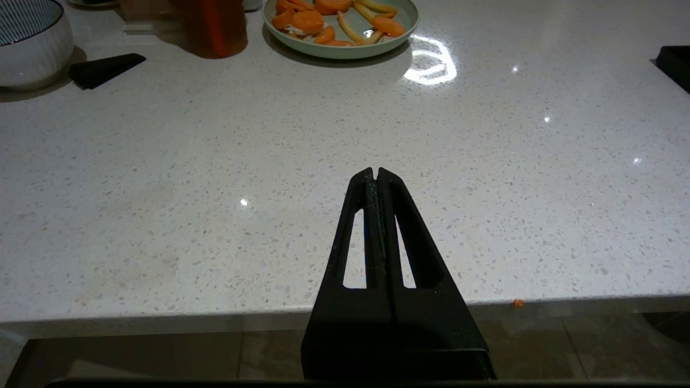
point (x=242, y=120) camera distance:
35.8 centimeters
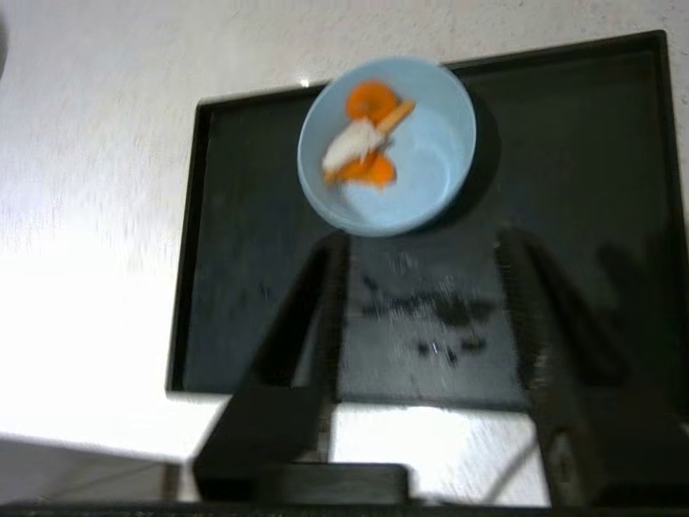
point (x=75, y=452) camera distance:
39.7 centimeters
